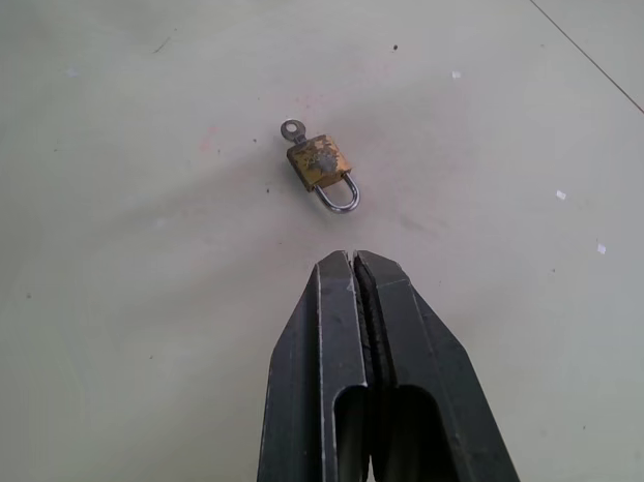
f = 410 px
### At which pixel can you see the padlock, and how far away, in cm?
(320,162), 19 centimetres

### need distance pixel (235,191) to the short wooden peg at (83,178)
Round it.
Not found

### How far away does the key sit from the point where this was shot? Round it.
20 centimetres

